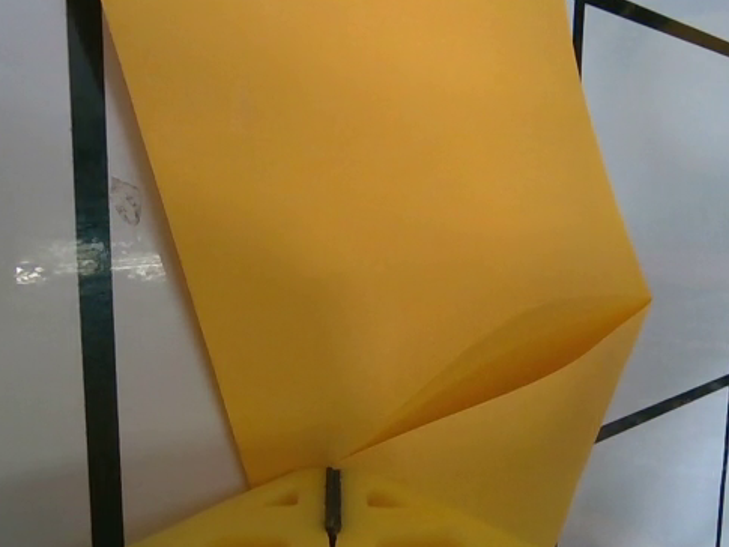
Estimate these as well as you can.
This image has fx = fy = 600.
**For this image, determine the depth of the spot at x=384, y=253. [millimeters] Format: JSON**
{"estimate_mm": 96}

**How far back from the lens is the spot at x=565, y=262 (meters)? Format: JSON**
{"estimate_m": 0.129}

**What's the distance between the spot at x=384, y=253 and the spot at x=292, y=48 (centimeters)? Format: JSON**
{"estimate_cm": 3.4}

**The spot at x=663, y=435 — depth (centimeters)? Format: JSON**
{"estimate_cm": 17.3}

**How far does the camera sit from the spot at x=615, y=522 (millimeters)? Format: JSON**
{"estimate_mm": 160}

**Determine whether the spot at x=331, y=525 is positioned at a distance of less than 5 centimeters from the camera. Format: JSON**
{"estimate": false}

